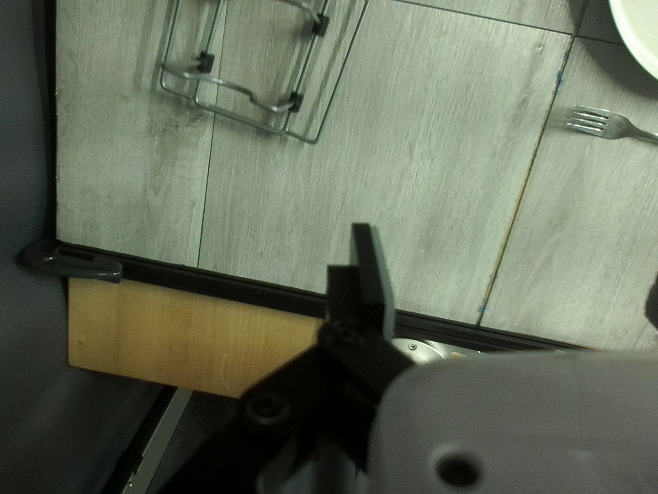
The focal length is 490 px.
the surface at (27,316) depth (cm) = 51
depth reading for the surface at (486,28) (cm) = 44
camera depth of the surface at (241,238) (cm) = 52
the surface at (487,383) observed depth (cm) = 8
